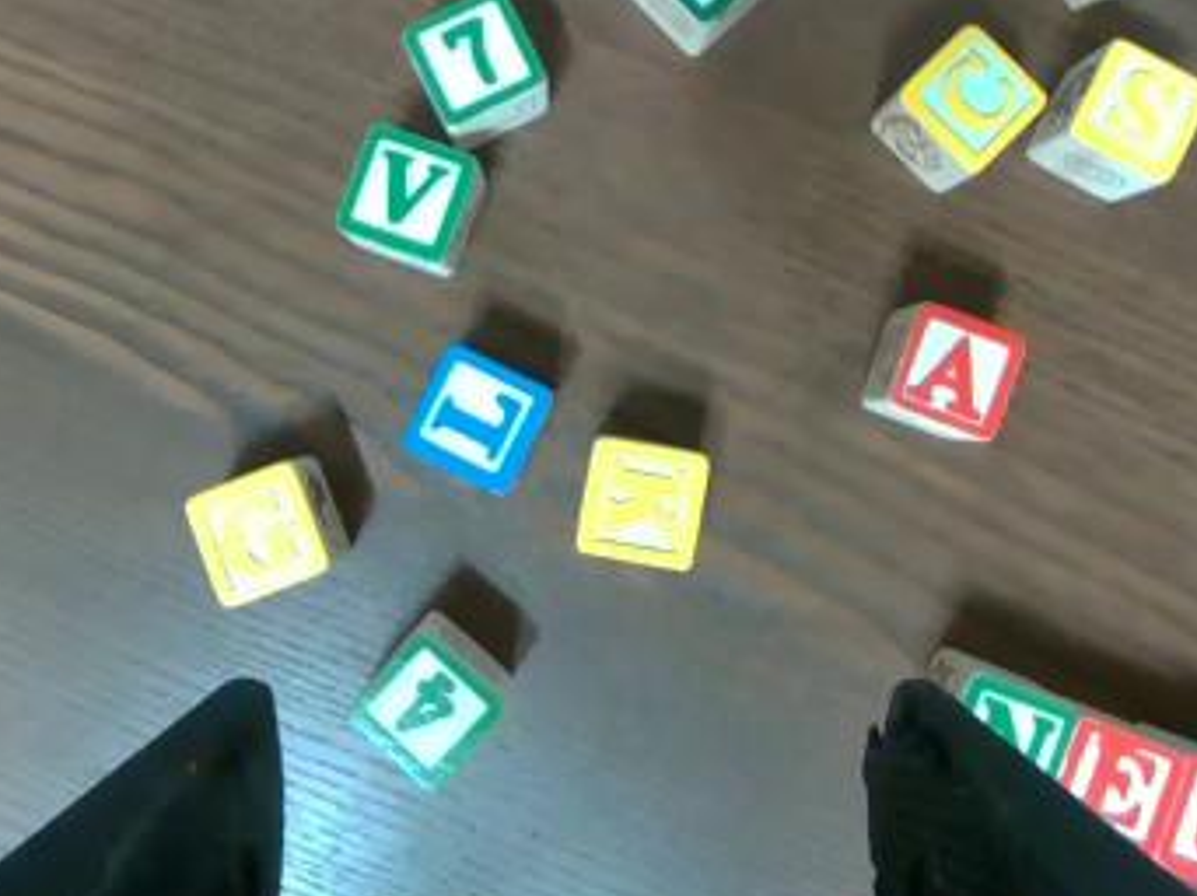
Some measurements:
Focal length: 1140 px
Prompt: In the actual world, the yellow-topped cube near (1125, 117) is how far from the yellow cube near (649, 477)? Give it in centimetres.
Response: 15.7 cm

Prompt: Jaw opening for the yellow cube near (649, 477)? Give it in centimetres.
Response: 3.1 cm

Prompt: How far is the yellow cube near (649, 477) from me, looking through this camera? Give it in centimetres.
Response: 29.3 cm

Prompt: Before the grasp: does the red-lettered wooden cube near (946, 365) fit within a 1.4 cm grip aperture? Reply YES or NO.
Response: NO

